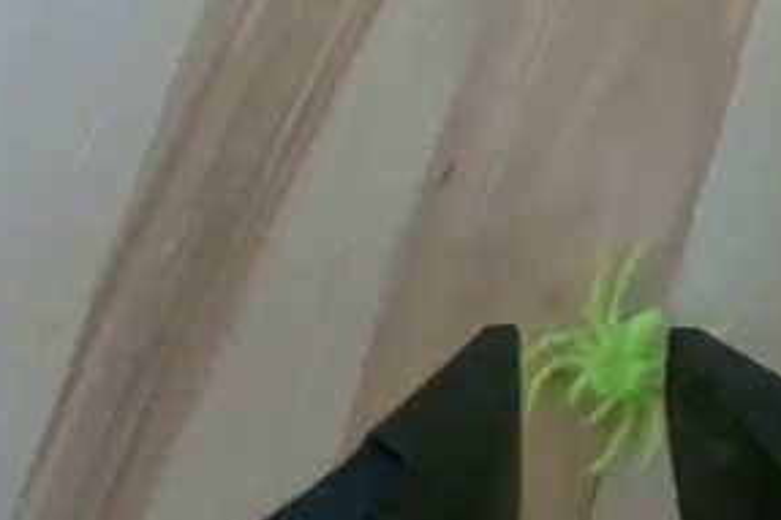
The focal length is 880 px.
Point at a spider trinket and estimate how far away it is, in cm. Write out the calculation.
Location: (602, 377)
Opposite edges: (597, 260), (597, 475)
Apparent size = 475 - 260 = 215 px
True size ≈ 3.4 cm
Depth = focal length * true size / apparent size = 880 * 3.4 / 215 = 13.9 cm
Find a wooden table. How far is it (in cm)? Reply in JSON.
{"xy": [183, 123], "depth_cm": 14.1}
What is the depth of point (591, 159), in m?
0.143
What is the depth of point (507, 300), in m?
0.141
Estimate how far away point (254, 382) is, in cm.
13.8
